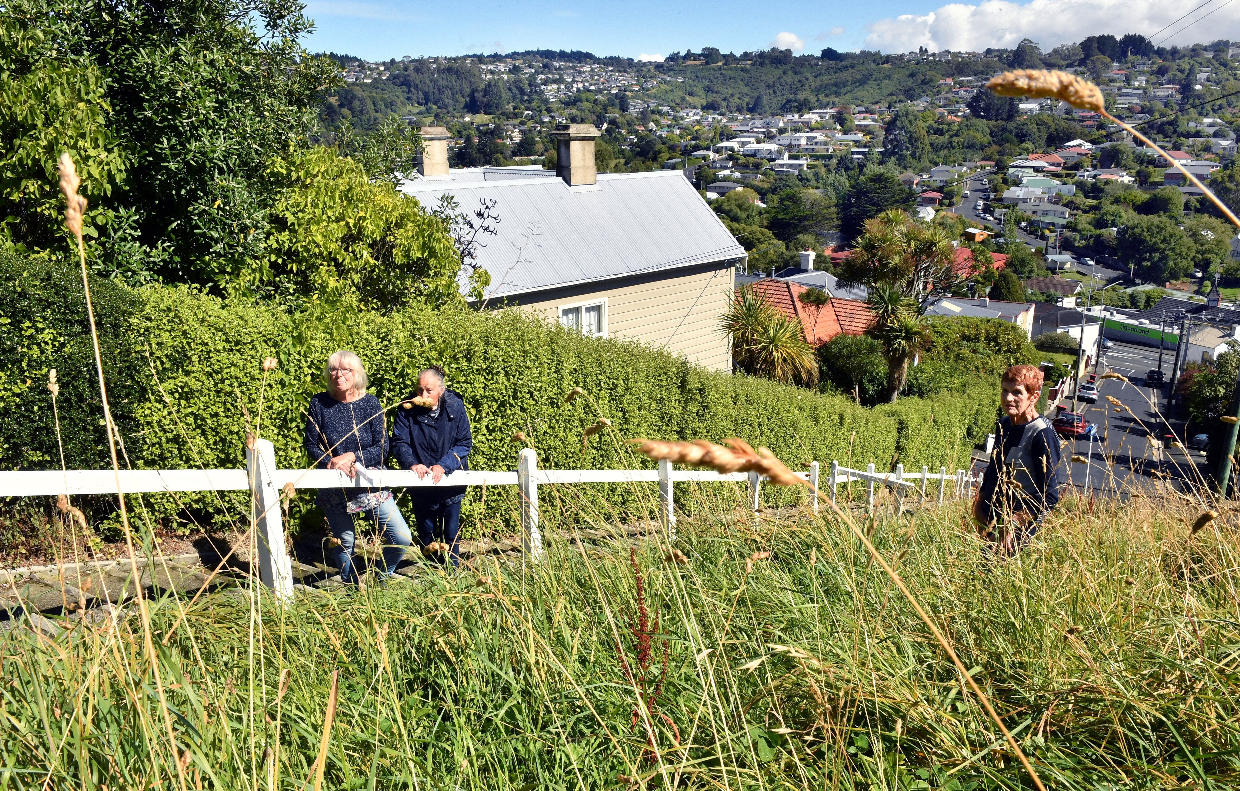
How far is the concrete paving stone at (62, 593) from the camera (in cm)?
459.0
